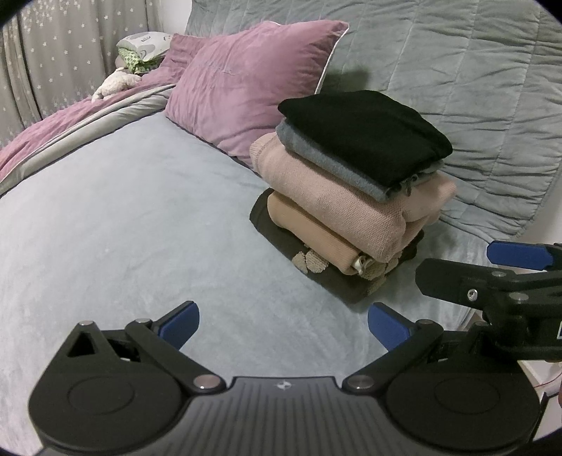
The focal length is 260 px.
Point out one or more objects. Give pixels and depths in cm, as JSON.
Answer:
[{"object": "grey quilted blanket", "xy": [457, 70], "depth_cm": 34.3}, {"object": "black garment", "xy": [365, 133], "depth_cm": 24.4}, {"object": "dark brown garment", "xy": [317, 277], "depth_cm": 39.8}, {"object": "purple pillow", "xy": [246, 87], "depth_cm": 49.6}, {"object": "thick pink knit sweater", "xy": [333, 196], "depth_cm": 28.2}, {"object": "pale blue bed sheet", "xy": [122, 228], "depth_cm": 48.3}]

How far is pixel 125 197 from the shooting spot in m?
0.547

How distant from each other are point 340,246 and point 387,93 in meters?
0.405

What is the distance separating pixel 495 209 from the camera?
1.270 ft

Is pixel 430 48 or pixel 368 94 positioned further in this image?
pixel 430 48

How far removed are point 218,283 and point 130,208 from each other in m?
0.303

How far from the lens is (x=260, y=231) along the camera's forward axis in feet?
1.572

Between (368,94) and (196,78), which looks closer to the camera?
(368,94)

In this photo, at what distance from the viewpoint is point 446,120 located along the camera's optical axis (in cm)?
39.9

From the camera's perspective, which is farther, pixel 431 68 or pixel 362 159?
pixel 431 68

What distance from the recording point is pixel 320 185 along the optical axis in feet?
0.963

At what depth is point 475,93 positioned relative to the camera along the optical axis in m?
0.332

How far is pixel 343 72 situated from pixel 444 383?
2.242 ft

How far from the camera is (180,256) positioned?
444 mm

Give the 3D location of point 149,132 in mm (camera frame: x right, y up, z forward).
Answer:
(-467, 379, 767)

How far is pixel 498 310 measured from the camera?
69 mm

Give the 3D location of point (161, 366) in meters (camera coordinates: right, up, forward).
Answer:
(-0.036, -0.037, 0.064)

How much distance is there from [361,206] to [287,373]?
0.770ft
